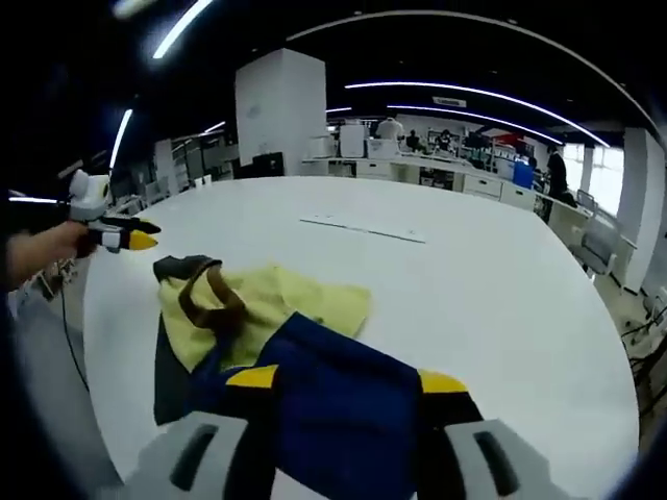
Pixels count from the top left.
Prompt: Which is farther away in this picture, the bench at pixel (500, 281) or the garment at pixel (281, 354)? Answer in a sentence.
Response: I think the bench.

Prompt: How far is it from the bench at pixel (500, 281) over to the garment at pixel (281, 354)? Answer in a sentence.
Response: That's roughly 0.34 m.

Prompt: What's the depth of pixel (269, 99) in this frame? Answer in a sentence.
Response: Pixel (269, 99) sits about 2.16 m away.

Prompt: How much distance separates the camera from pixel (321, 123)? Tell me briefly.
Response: 2.81 m or so.

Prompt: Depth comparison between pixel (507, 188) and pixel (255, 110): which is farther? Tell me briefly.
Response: Pixel (255, 110).

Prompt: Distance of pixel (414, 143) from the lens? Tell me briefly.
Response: About 4.65 m.

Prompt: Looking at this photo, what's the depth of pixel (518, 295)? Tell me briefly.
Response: Close to 0.26 m.

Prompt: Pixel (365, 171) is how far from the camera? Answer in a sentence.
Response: That's 2.21 m.

